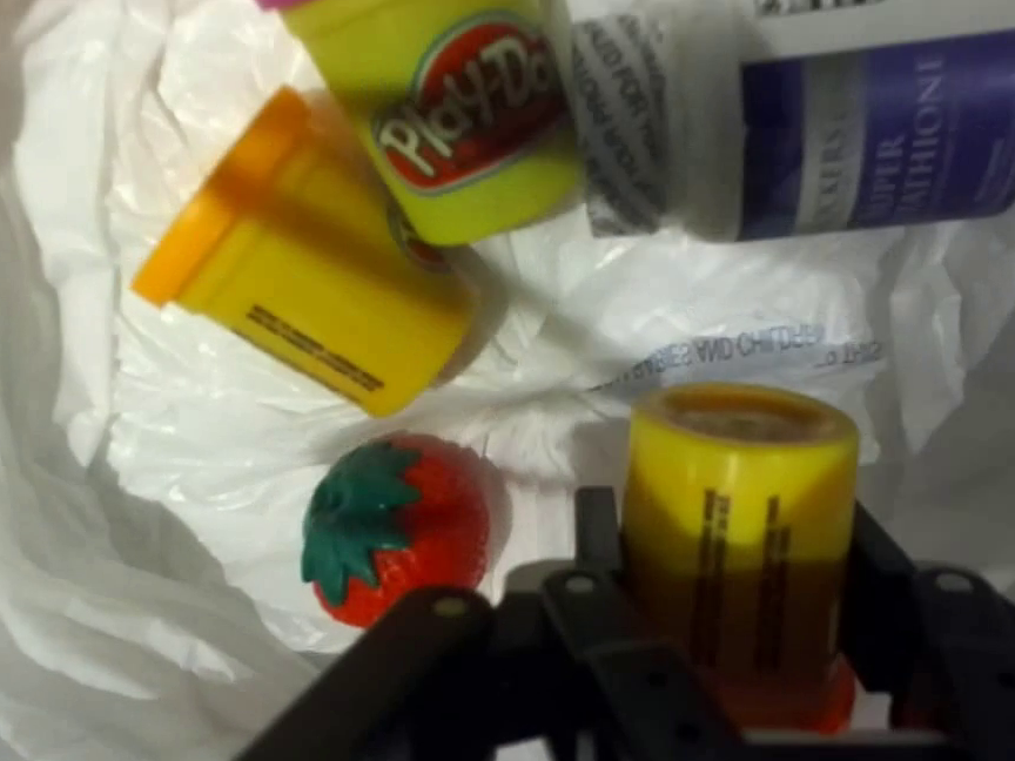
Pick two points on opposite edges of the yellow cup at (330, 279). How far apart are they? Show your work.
Actual span ~ 5.6 cm
Edge pixels: (205, 183), (443, 366)
Span in the image = sqrt((443 - 205)**2 + (366 - 183)**2) = 300 px
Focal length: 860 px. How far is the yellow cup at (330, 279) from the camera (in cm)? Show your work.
Distance from the camera = focal length * actual span / span in the image = 860 * 5.6 / 300 = 16.1 cm
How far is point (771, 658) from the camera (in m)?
0.139
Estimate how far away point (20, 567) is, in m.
0.202
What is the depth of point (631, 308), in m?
0.202
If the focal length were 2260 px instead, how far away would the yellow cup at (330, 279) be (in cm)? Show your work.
Distance from the camera = focal length * actual span / span in the image = 2260 * 5.6 / 300 = 42.2 cm
